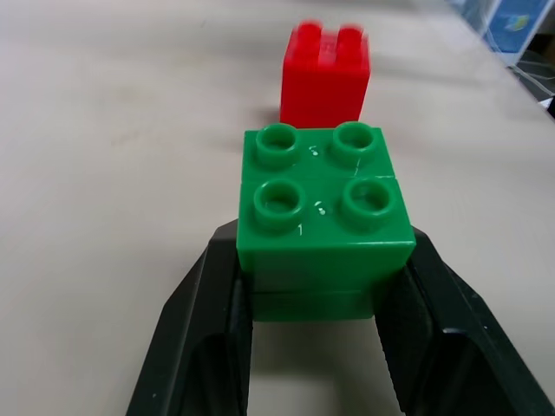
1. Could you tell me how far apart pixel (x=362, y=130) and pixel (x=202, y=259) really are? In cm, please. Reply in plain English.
Somewhere around 4.8 centimetres.
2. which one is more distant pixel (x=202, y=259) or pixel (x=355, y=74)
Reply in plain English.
Pixel (x=355, y=74) lies farther out.
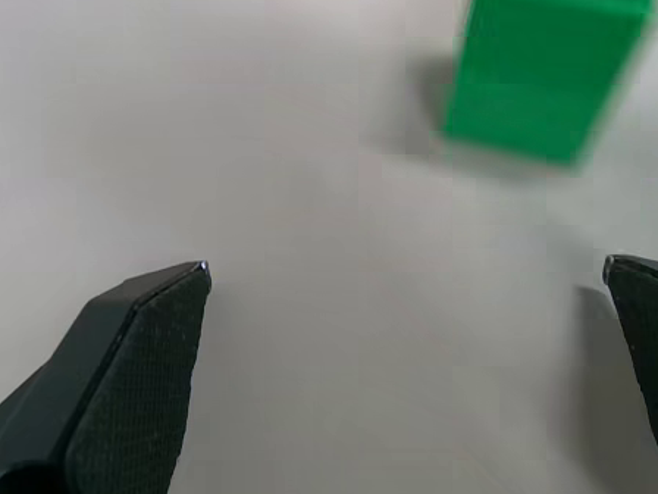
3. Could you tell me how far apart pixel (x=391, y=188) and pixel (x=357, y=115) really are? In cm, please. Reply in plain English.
Somewhere around 2.3 centimetres.
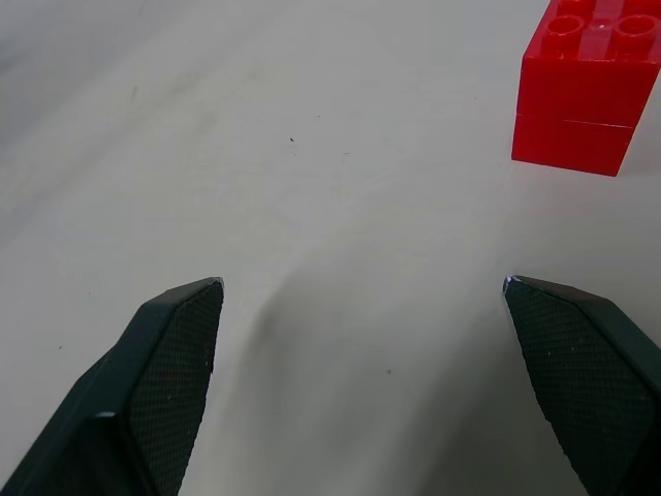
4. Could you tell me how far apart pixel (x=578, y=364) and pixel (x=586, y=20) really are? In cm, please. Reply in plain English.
Somewhere around 8.6 centimetres.
